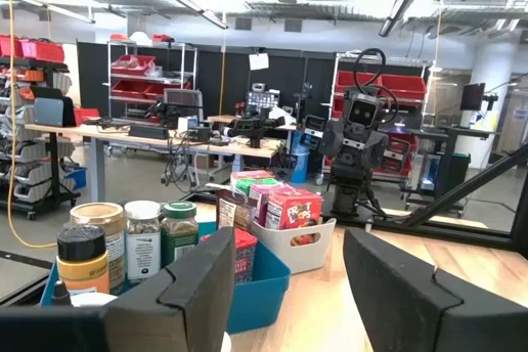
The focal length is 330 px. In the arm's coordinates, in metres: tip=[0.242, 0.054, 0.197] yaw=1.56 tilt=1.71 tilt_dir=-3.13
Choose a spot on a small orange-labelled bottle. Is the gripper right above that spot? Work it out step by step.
Small orange-labelled bottle: at (82, 262)
Going straight down, the gripper lands: below the image
Gap right in the image ≈ -0.177 m
Gap up in the image ≈ 0.197 m
Image right, in the arm's axes = (cos(yaw), sin(yaw)) = (cos(1.56), sin(1.56)) = (0.011, 1.000)
Image up, in the arm's axes = (-sin(yaw), cos(yaw)) = (-1.000, 0.011)
Move = gap right × image right + gap up × image up = -0.177 × (0.011, 1.000) + 0.197 × (-1.000, 0.011) = (-0.199, -0.175) m
Goal = tip + move = (0.242, 0.054) + (-0.199, -0.175) = (0.043, -0.121) m
Distance to move = √((-0.199)² + (-0.175)²) = 0.265 m
Lined up (within 0.02 m)? 0.265 ≥ 0.02, so no
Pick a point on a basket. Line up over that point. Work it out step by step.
Basket: at (303, 257)
Going straight down, the gripper lands: below the image
Gap right in the image ≈ 0.068 m
Gap up in the image ≈ 0.376 m
Image right, in the arm's axes = (cos(yaw), sin(yaw)) = (cos(1.56), sin(1.56)) = (0.011, 1.000)
Image up, in the arm's axes = (-sin(yaw), cos(yaw)) = (-1.000, 0.011)
Move = gap right × image right + gap up × image up = 0.068 × (0.011, 1.000) + 0.376 × (-1.000, 0.011) = (-0.375, 0.072) m
Goal = tip + move = (0.242, 0.054) + (-0.375, 0.072) = (-0.133, 0.126) m
Distance to move = √((-0.375)² + 0.072²) = 0.382 m
Lined up already (within 0.02 m)? 0.382 ≥ 0.02, so no
